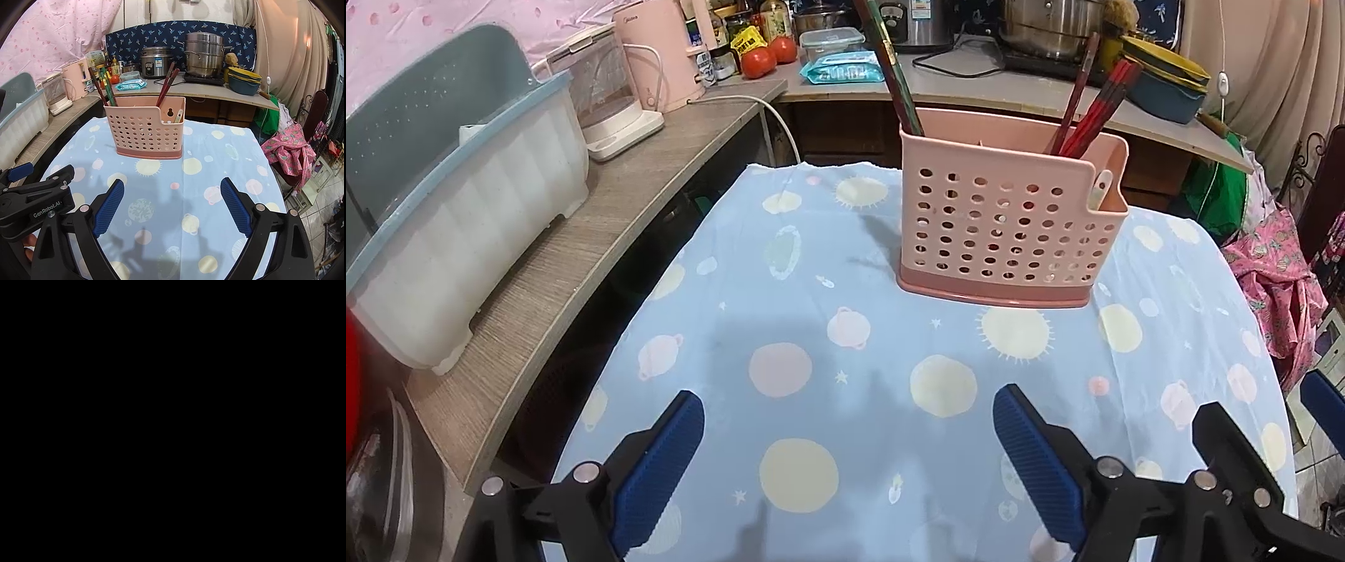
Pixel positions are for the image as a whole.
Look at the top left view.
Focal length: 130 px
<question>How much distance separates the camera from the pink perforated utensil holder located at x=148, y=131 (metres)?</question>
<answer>0.296 m</answer>
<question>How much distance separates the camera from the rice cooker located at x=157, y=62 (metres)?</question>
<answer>0.834 m</answer>
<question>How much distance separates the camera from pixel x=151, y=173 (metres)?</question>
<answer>0.306 m</answer>
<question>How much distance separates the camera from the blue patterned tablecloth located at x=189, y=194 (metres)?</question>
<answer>0.266 m</answer>
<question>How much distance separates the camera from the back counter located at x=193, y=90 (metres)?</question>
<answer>0.710 m</answer>
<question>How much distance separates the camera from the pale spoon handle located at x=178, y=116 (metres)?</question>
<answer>0.325 m</answer>
